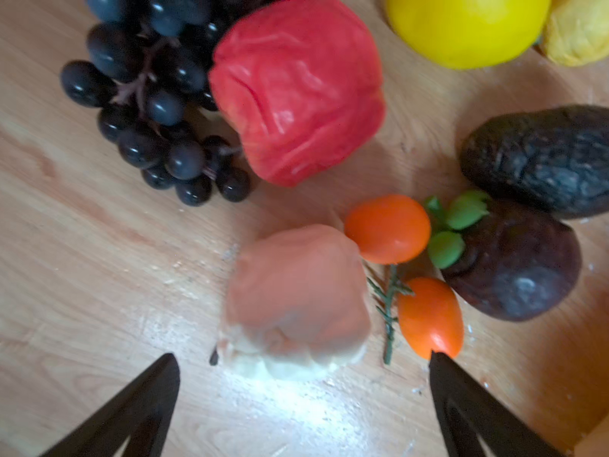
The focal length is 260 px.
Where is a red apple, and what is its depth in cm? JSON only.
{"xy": [298, 90], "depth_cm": 9.1}
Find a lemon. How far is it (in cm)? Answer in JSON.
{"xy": [465, 27], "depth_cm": 11.9}
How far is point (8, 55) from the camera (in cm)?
13.4
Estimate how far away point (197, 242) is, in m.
0.152
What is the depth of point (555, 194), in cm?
12.8
